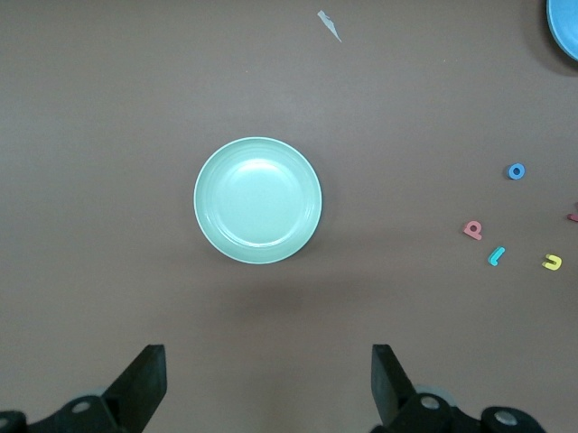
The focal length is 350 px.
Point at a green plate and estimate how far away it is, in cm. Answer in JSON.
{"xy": [257, 189], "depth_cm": 55.7}
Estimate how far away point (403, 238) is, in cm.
57.3
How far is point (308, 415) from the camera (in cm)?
61.9
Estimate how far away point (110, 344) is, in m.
0.600
